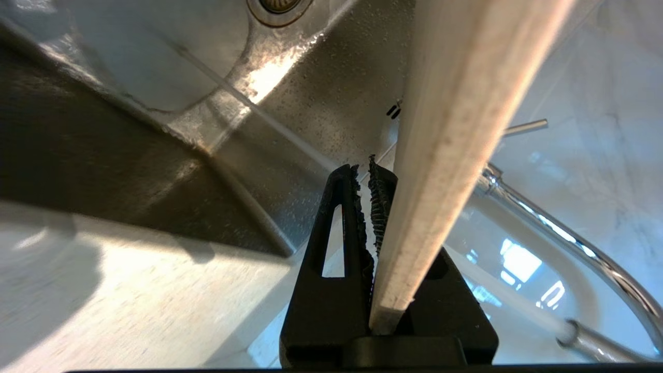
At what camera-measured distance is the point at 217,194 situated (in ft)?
1.26

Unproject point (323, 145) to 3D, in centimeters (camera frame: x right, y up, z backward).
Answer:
(-1.2, 5.3, -42.5)

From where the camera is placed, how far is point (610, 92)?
47.2cm

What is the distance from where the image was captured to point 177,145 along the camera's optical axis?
1.277ft

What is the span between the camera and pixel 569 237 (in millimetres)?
431

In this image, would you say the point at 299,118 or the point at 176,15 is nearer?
the point at 176,15

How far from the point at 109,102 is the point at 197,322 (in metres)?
0.23

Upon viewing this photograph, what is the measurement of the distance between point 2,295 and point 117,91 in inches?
9.70

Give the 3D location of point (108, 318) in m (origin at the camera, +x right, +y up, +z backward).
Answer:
(-0.138, -0.081, -0.202)

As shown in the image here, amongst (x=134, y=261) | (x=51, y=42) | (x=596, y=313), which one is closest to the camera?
(x=134, y=261)

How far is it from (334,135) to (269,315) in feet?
0.85

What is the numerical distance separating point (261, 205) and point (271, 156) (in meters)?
0.07

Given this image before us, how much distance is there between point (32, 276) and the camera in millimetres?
147

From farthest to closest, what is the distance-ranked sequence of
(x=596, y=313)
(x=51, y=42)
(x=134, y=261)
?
(x=596, y=313) → (x=51, y=42) → (x=134, y=261)

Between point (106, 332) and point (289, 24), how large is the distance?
1.229 ft

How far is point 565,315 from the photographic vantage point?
421mm

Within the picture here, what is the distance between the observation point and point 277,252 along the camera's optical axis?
39.1 centimetres

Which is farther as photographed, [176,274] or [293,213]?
[293,213]

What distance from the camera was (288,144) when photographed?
43.9 cm

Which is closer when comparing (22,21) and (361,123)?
(22,21)

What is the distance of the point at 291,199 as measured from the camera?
0.43m

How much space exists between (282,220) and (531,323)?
35.1cm

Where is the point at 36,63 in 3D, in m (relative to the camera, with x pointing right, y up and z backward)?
(-0.234, 0.098, -0.260)
